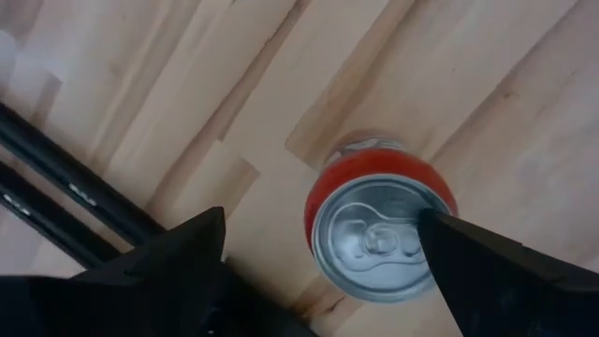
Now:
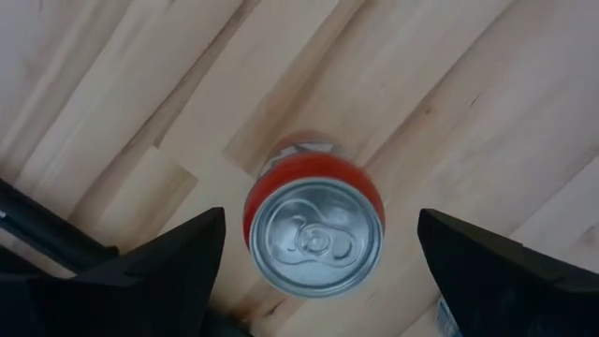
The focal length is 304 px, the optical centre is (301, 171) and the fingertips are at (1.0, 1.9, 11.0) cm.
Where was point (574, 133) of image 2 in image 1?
out of view
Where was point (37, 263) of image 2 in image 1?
[119, 247]
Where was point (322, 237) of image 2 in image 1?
[388, 237]
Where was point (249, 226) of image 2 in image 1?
[312, 222]
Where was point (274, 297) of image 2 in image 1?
[334, 294]
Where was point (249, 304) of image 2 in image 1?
[309, 300]
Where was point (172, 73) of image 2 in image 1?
[235, 69]
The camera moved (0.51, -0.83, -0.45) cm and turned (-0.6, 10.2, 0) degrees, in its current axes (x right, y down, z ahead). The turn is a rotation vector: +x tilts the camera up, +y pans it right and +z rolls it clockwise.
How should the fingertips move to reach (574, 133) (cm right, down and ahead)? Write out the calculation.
Match in image 1: out of view, so can't triangulate
Depth ≈ 23.7 cm
Right of the camera ≈ 21.6 cm
Down from the camera ≈ -3.0 cm
Offset = (right, down, depth) - fingertips = (21.6, -3.0, 23.7) - (1.0, 1.9, 11.0) = (20.6, -4.9, 12.7) cm
Between the fingers? no
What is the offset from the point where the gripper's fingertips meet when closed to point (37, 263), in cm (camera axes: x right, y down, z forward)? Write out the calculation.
Match in image 1: (119, 247)
Lens distortion: small
Without the rotation = (119, 247) rotated by (0.6, -10.2, 0) degrees = (36, 254)
Disparity in y = 254 - 263 = -9 px, too small to triangulate
Depth ≈ 24.2 cm
Right of the camera ≈ -21.3 cm
Down from the camera ≈ 7.4 cm
Offset = (right, down, depth) - fingertips = (-21.3, 7.4, 24.2) - (1.0, 1.9, 11.0) = (-22.3, 5.5, 13.2) cm
Between the fingers? no
